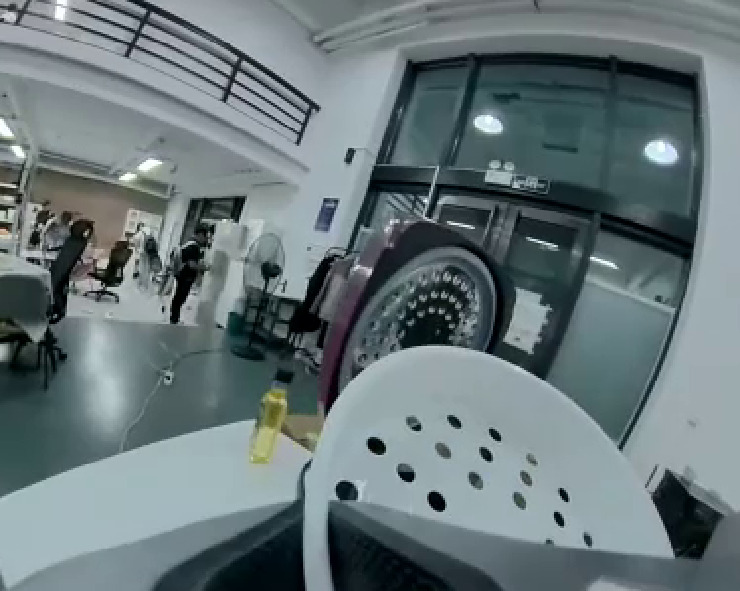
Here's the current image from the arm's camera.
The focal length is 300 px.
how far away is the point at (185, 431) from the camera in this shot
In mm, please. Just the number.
1484
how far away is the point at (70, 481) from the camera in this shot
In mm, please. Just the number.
236
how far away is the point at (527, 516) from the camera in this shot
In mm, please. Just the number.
127
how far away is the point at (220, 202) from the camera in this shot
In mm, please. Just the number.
5916
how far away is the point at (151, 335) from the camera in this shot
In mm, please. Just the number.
2793
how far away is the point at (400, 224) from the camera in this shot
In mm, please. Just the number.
254
